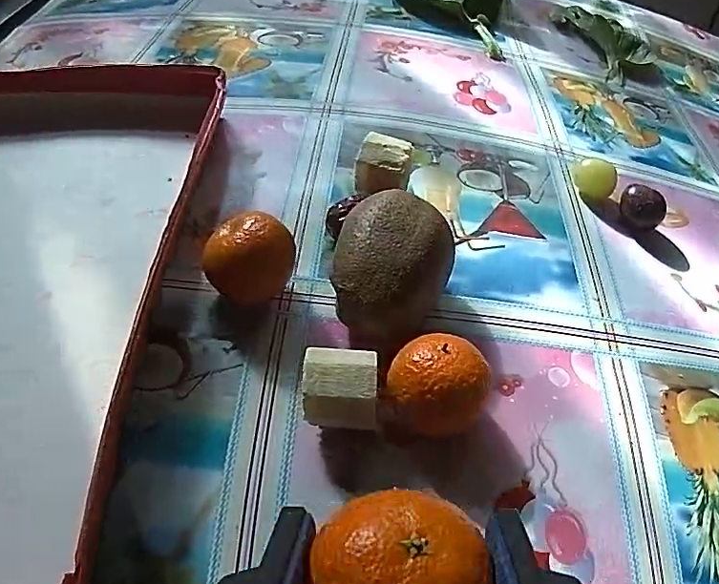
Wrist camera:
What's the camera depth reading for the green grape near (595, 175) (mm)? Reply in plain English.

303 mm.

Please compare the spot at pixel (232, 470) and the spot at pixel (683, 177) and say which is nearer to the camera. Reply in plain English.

The spot at pixel (232, 470) is closer to the camera.

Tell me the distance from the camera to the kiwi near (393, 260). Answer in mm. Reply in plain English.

209 mm.

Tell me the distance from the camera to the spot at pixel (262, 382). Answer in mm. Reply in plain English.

About 208 mm from the camera.

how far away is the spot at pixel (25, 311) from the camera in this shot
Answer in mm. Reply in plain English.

Maybe 213 mm.

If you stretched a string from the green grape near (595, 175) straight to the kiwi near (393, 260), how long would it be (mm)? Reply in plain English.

About 159 mm, straight-line.

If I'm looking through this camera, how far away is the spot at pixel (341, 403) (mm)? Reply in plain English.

Its depth is about 182 mm.

